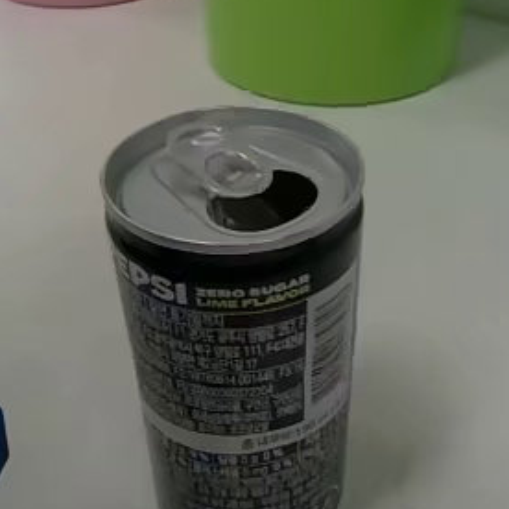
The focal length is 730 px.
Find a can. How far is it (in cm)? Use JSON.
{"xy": [236, 268], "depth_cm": 12.6}
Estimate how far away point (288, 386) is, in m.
0.146
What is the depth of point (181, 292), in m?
0.130
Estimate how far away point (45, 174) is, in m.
0.337
